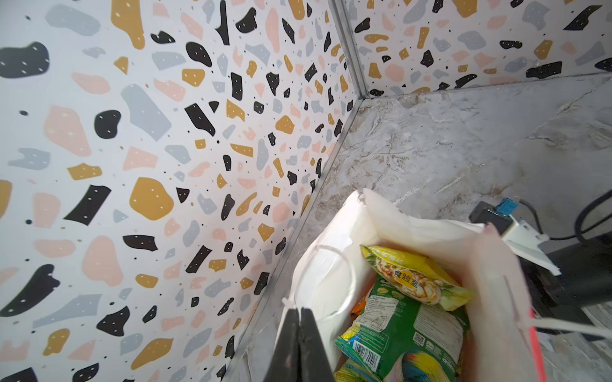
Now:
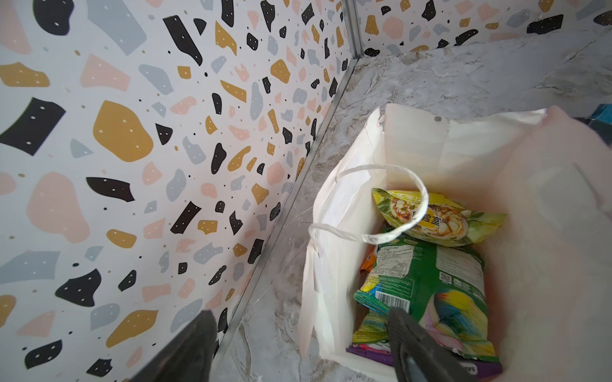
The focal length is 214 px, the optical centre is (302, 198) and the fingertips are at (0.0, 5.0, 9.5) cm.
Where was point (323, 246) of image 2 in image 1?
[304, 301]
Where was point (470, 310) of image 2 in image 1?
[436, 374]
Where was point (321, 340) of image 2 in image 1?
out of view
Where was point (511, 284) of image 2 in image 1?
[483, 357]
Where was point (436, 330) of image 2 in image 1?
out of view
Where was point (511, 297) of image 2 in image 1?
[481, 369]
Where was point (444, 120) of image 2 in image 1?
[404, 214]
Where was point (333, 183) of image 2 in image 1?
[314, 251]
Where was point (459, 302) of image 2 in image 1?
[426, 366]
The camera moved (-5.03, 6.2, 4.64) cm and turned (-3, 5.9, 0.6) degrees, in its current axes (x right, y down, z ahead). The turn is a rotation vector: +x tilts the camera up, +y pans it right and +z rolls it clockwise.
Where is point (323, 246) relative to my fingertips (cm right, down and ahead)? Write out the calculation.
Match in image 1: (304, 301)
Lens distortion: small, but non-square pixels can throw off triangulation
Depth by eye ≈ 19.3 cm
Right of the camera ≈ 1.9 cm
Down from the camera ≈ 4.0 cm
From the fingertips = (right, down, depth) - fingertips = (1.9, 4.0, 19.3) - (0.0, 5.0, 9.5) = (1.9, -1.0, 9.8) cm
If I closed now, would that point be between the fingertips? no
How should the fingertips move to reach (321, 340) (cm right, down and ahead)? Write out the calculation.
Match in image 1: out of view, so can't triangulate
Depth by eye ≈ 18.5 cm
Right of the camera ≈ 1.7 cm
Down from the camera ≈ 11.5 cm
From the fingertips = (right, down, depth) - fingertips = (1.7, 11.5, 18.5) - (0.0, 5.0, 9.5) = (1.7, 6.5, 9.0) cm
If I closed now, would that point be between the fingertips? no
